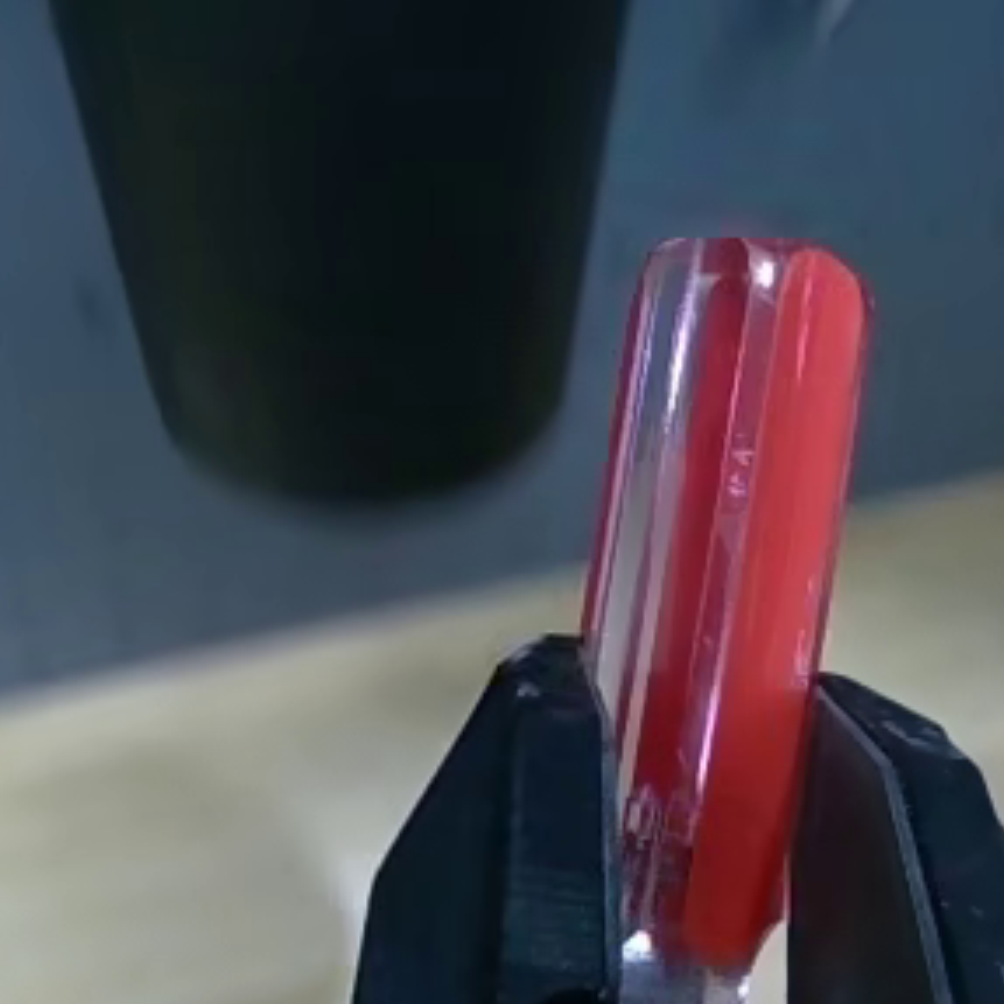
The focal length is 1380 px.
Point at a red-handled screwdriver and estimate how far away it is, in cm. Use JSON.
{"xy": [718, 634], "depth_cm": 11.9}
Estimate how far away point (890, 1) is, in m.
0.30
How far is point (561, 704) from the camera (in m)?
0.11
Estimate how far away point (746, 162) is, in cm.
32.3
